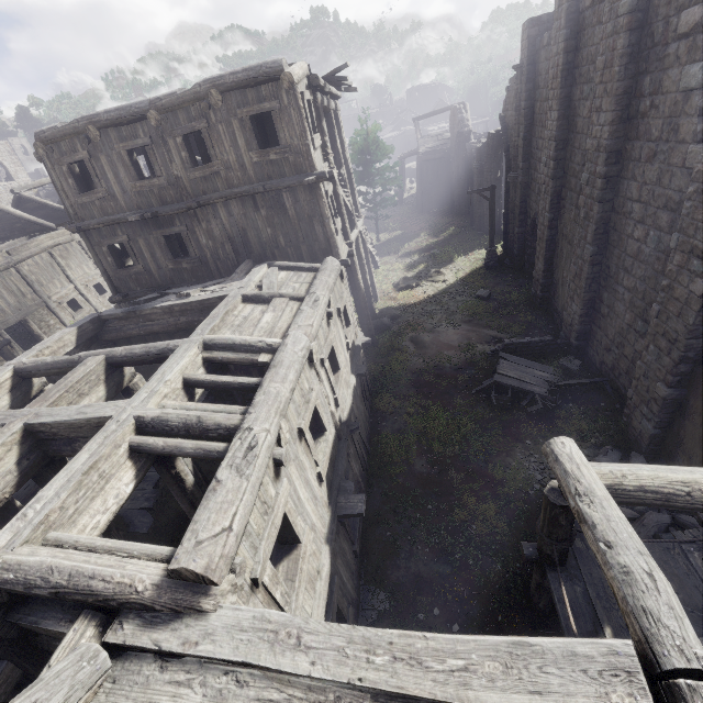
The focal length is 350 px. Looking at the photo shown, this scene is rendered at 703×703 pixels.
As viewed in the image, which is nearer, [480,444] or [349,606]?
[349,606]

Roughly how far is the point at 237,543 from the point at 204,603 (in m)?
0.57

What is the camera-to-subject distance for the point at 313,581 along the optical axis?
18.4 ft

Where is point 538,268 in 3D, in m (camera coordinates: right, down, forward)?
(8.91, -3.94, 16.72)

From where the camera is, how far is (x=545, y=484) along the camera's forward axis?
30.6 ft

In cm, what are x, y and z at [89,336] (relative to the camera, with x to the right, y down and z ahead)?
(-725, -41, 973)

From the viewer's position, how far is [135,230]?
42.1 feet

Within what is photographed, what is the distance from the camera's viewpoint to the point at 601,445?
1054 centimetres

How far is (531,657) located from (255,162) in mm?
12706

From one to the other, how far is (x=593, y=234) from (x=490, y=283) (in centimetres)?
930

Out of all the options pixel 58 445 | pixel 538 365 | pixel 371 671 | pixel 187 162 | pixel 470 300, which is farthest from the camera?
pixel 470 300

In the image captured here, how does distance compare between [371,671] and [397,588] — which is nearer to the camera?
[371,671]

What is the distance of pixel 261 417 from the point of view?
4867 mm

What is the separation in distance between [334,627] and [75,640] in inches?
94.5

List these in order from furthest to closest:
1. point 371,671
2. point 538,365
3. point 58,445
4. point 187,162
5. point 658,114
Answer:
point 538,365 > point 187,162 > point 658,114 > point 58,445 > point 371,671

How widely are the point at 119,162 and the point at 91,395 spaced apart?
29.6ft

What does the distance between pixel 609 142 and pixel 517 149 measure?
1005 centimetres

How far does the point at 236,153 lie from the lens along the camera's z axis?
1111cm

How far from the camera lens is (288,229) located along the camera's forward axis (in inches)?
478

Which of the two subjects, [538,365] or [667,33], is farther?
[538,365]

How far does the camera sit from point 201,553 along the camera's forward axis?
3.38m

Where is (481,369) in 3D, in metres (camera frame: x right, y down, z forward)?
(5.22, 0.73, 14.09)

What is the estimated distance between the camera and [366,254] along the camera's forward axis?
19172 millimetres
